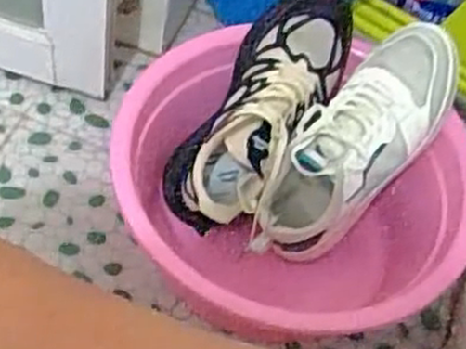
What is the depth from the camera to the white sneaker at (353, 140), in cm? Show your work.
Edges: (449, 34), (252, 247)
Actual size across the view ~ 32.6 cm
Size in the image = sqrt((449 - 252)**2 + (247 - 34)**2) = 290 px
Focal length ~ 740 px
Distance = focal length * actual size / size in the image = 740 * 32.6 / 290 = 83.2 cm
